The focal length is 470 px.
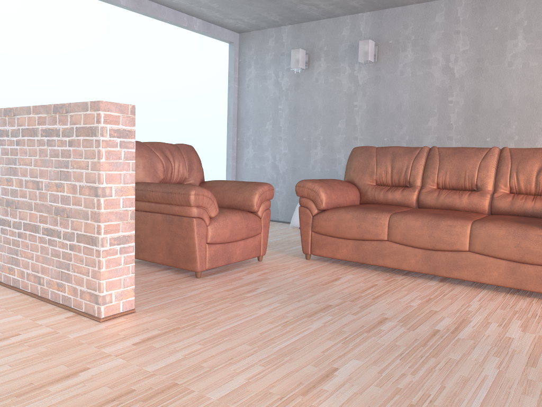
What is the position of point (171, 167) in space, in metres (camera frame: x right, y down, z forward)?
(-0.79, -0.28, 3.70)

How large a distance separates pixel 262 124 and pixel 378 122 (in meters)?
1.61

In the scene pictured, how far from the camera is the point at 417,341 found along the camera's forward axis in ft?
7.09

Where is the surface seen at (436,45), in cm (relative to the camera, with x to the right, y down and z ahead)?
(170, -161, 481)

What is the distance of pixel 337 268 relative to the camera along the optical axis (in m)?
3.58

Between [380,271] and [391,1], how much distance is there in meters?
2.96

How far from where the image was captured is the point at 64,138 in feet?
7.75

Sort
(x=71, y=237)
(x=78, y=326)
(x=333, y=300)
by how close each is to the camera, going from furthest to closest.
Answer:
(x=333, y=300)
(x=71, y=237)
(x=78, y=326)

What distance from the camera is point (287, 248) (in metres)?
4.33

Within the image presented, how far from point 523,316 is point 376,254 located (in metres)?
1.11

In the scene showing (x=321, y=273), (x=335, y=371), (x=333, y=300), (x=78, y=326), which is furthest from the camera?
(x=321, y=273)

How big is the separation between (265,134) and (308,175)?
0.84 m

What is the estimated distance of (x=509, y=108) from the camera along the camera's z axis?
14.6 ft

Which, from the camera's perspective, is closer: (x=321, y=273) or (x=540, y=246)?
(x=540, y=246)

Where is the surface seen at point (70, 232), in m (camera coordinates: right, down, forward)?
(-1.02, 0.15, 2.38)

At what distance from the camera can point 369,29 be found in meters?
5.22

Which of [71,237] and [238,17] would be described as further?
[238,17]

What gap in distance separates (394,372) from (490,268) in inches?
60.1

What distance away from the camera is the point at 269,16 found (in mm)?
5479

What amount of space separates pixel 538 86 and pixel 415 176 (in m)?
1.54

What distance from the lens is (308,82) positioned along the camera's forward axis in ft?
18.7

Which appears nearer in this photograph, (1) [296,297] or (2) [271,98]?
(1) [296,297]

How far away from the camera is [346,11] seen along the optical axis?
5218 millimetres
